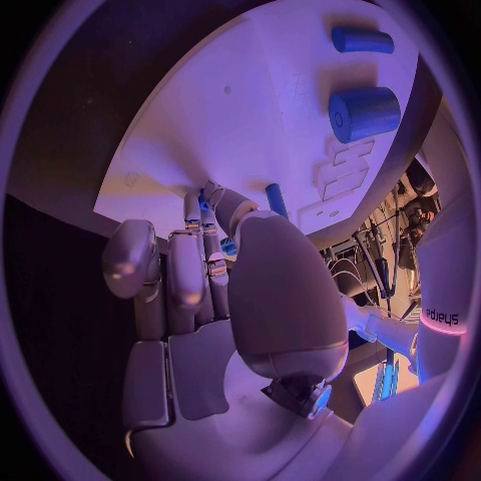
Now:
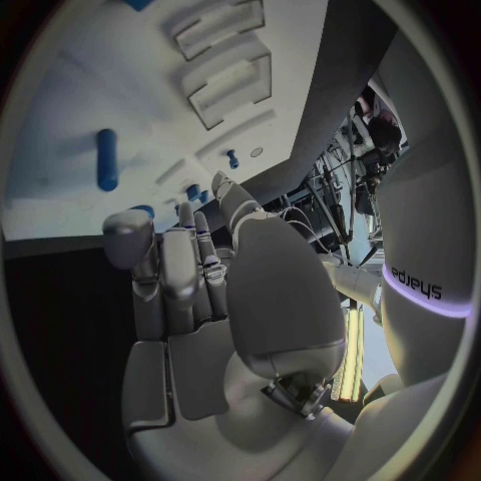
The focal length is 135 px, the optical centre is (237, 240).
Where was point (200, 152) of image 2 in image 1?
[302, 209]
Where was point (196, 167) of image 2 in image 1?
[294, 219]
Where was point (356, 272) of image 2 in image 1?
[396, 323]
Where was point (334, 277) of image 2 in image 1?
[377, 327]
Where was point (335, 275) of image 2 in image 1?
[378, 326]
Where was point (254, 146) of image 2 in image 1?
[333, 209]
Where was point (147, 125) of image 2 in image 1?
[286, 185]
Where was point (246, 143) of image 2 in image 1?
[330, 207]
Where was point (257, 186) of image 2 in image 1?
[319, 237]
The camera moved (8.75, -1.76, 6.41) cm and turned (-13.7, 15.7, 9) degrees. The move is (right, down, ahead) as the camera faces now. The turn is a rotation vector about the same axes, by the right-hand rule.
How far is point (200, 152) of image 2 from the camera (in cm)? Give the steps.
Same point in image 1: (302, 209)
Lens distortion: too large to triangulate
Depth by eye ≈ 15.9 cm
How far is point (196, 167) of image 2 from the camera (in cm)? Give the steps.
Same point in image 1: (294, 219)
Lens distortion: too large to triangulate
Depth by eye ≈ 18.0 cm
